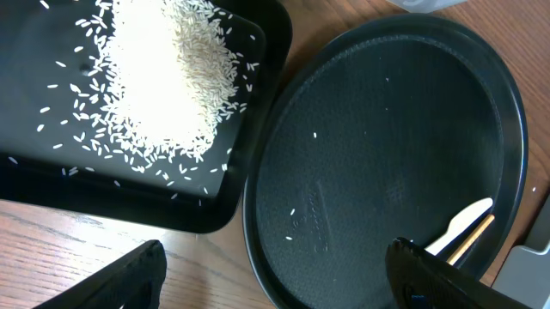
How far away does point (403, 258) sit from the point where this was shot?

That's 3.3 inches.

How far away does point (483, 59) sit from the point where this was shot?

That's 12.2 inches.

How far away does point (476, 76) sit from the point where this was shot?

That's 12.7 inches.

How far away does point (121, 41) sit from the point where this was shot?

That's 8.3 inches.

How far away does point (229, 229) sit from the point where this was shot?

That's 10.5 inches.

